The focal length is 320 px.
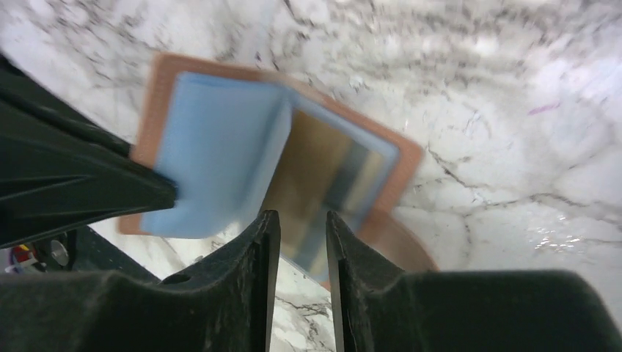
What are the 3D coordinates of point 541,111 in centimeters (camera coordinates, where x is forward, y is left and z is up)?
(13.1, -9.6, 2.8)

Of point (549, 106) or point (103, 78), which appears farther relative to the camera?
point (103, 78)

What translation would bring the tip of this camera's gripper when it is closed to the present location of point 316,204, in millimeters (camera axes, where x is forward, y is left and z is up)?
(41, -8, 3)

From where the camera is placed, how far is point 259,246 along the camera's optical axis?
99 millimetres

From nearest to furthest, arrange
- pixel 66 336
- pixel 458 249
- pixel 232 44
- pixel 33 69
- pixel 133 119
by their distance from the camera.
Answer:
pixel 66 336, pixel 458 249, pixel 232 44, pixel 133 119, pixel 33 69

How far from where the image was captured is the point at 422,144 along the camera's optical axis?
0.510 feet

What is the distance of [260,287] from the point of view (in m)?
0.10

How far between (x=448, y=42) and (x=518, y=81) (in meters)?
0.03

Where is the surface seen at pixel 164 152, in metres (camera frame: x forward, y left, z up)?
(0.143, 0.067, 0.011)

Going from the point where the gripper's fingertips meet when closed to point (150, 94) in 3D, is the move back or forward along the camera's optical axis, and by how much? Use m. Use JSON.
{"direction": "back", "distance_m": 0.023}

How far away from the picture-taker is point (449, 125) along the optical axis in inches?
5.83

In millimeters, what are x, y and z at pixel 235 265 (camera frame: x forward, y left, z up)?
(83, 20, -23)

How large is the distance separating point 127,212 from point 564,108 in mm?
198

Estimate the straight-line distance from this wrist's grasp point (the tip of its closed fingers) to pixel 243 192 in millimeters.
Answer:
53

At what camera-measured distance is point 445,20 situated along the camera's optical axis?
0.14m

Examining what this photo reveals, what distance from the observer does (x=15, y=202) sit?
0.14 metres

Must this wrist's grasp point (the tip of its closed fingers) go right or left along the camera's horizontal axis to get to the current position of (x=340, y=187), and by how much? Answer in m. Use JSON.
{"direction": "right", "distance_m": 0.021}

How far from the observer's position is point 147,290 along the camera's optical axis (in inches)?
1.56

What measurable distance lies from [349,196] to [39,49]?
304mm

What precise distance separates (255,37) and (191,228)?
0.371ft

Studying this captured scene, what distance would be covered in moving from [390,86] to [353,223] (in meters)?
0.08

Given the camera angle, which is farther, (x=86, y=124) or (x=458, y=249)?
(x=458, y=249)

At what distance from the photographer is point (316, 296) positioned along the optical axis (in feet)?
0.68

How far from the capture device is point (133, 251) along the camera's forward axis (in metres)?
0.29

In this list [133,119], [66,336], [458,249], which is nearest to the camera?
[66,336]

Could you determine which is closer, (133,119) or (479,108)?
(479,108)

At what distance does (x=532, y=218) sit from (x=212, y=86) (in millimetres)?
153
